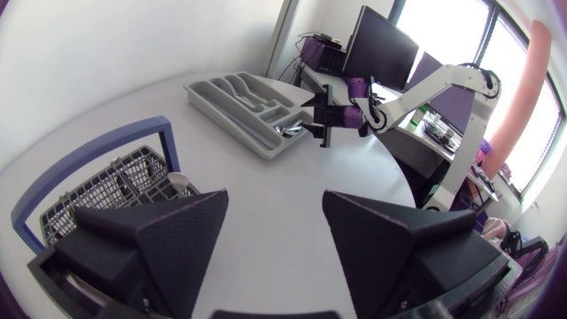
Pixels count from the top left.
Question: Which one is deeper in the image, the spot at pixel <293, 159> or the spot at pixel <311, 47>? Reply in plain English.
Answer: The spot at pixel <311, 47> is farther.

Question: Which one is deeper in the image, the spot at pixel <114, 101> or the spot at pixel <308, 55>? Reply in plain English.
Answer: The spot at pixel <308, 55> is farther.

Question: Which one is deeper in the image, the spot at pixel <153, 182> or the spot at pixel <283, 141>? Reply in plain English.
Answer: The spot at pixel <283, 141> is farther.

Question: How much distance separates the camera from the spot at pixel <213, 34> (inches)? Reply in plain English.
Answer: It's roughly 30.1 inches from the lens.

